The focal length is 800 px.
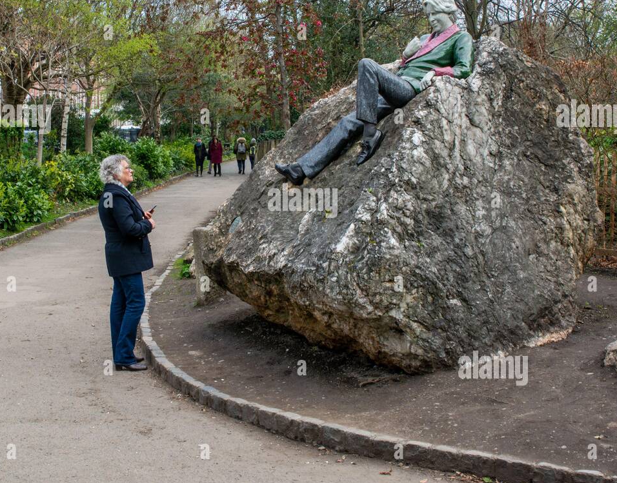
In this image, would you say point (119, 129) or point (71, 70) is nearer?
point (71, 70)

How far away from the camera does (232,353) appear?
863 centimetres

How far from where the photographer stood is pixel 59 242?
1732cm

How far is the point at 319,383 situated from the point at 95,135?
33.3 meters

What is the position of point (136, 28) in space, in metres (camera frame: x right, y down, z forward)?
(-7.02, -8.70, 32.30)

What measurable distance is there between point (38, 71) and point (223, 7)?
7.99m

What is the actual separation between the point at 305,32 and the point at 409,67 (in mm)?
10972

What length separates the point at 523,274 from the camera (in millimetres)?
7955

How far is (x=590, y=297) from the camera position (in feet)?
33.1

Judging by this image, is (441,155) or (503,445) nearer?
(503,445)

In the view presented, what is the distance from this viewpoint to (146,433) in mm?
6543

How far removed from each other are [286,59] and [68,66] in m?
10.1

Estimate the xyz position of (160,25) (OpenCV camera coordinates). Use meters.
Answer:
(-5.59, -8.15, 29.84)

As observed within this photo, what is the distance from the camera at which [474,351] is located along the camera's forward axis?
24.0 ft

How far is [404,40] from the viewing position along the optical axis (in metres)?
24.6

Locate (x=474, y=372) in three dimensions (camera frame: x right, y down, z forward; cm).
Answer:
(149, 118, 719)

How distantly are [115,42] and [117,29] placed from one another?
2.09 feet

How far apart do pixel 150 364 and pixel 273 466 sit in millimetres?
3276

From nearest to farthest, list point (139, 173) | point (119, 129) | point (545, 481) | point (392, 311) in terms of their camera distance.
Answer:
point (545, 481) < point (392, 311) < point (139, 173) < point (119, 129)

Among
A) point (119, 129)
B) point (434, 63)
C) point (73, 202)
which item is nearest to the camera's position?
point (434, 63)

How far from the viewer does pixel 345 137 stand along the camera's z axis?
8.51 metres

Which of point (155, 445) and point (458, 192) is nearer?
point (155, 445)

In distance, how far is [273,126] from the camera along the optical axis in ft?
141
